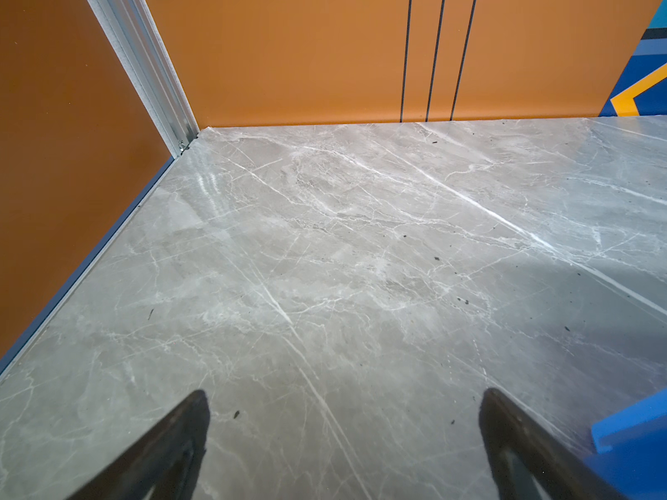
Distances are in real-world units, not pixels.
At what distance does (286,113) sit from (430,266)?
0.332 metres

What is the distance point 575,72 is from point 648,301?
315 millimetres

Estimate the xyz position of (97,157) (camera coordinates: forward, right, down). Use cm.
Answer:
(34.5, -27.7, -10.2)

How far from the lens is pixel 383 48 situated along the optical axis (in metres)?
0.357

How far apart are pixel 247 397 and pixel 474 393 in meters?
0.136

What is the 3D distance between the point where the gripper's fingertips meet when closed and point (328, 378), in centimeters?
8.8

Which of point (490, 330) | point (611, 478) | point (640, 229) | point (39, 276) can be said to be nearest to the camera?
point (611, 478)

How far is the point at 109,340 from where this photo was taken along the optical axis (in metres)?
0.215

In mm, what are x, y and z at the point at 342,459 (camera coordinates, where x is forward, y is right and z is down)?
(151, 5, 104)

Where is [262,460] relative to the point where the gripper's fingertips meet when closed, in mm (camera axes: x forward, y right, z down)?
(61, -43, 57)

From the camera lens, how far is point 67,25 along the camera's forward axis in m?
0.307

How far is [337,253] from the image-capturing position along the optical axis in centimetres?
24.3

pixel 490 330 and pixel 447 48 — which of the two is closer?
pixel 490 330

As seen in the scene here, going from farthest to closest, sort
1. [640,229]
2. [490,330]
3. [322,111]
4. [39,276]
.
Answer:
[322,111] → [39,276] → [640,229] → [490,330]

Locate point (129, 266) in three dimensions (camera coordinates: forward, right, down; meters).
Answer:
(0.262, -0.181, 0.014)

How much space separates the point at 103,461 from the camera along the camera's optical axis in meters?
0.165

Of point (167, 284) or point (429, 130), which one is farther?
point (429, 130)

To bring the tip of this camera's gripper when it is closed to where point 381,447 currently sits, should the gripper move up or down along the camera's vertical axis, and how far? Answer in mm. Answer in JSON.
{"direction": "down", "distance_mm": 50}

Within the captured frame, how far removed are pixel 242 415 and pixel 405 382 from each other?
0.326 feet

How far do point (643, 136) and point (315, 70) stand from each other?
1.345 ft

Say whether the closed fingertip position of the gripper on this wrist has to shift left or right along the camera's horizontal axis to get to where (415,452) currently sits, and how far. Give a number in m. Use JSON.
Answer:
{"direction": "right", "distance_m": 0.039}

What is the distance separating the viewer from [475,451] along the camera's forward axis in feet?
0.474

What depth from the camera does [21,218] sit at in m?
0.276

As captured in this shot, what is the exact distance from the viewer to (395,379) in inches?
6.79

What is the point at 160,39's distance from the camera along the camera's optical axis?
0.382 metres

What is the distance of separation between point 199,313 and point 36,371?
108 millimetres

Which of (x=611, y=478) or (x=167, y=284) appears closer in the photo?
(x=611, y=478)
